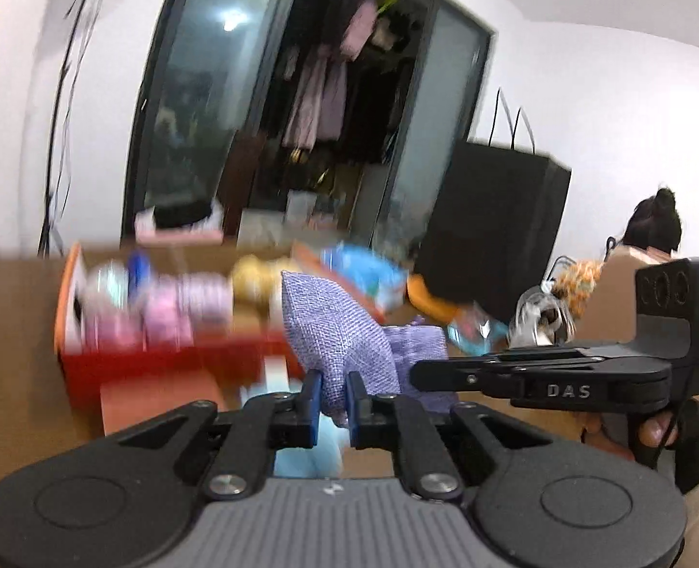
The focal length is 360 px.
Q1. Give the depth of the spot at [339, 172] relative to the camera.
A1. 383.6 cm

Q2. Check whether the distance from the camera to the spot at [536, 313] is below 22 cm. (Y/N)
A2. N

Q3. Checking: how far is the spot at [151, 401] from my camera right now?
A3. 23.3 cm

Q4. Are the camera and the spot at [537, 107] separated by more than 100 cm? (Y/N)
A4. Y

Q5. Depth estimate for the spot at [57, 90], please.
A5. 96.0 cm

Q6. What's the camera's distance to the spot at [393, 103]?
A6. 323.6 cm

